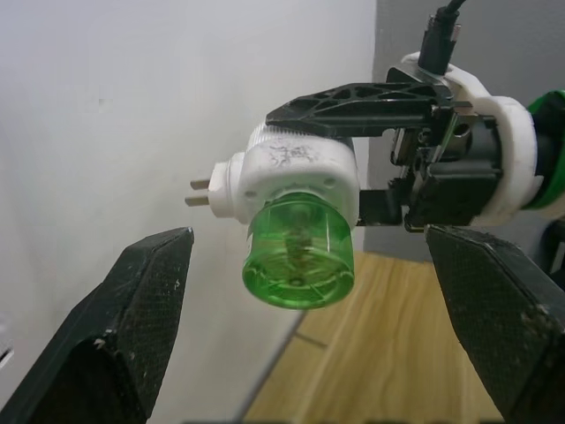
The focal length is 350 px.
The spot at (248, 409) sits 36.0 cm from the camera.
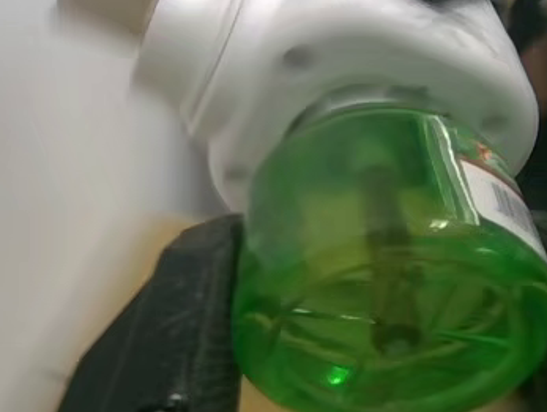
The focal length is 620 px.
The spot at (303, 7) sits 9.4 cm from the camera.
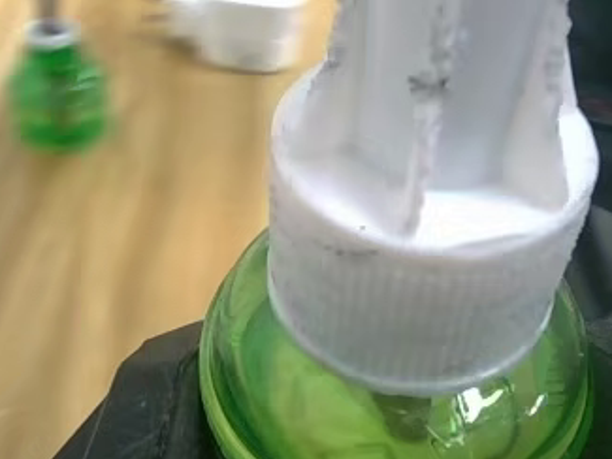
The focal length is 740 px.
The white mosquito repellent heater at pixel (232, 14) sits 37.6 cm from the camera.
